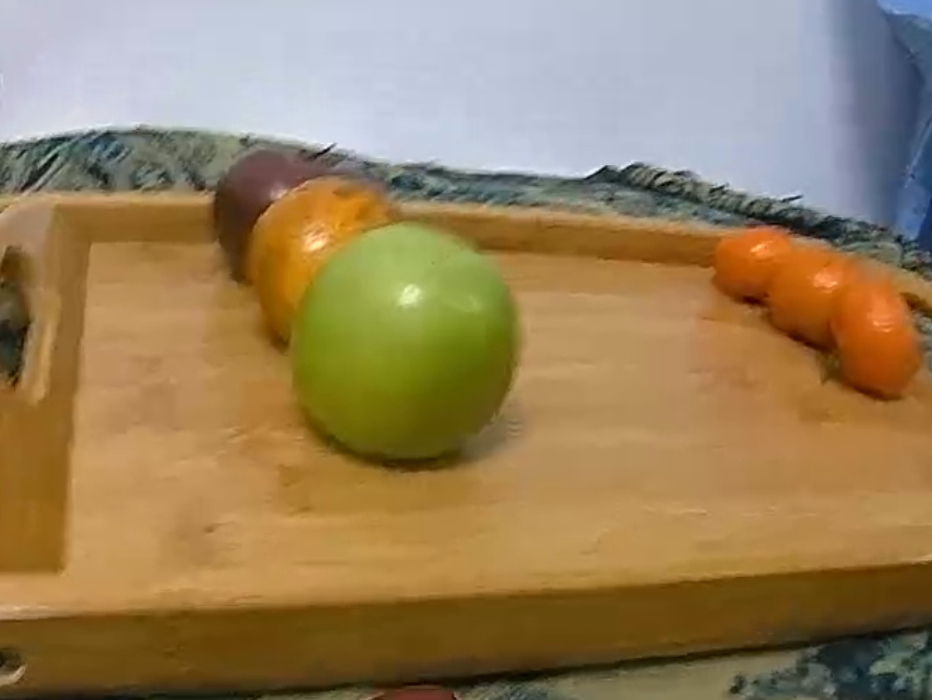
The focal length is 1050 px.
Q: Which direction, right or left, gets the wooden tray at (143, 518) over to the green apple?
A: right
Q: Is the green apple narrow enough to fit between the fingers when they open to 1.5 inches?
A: no
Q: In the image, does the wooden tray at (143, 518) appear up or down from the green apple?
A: down
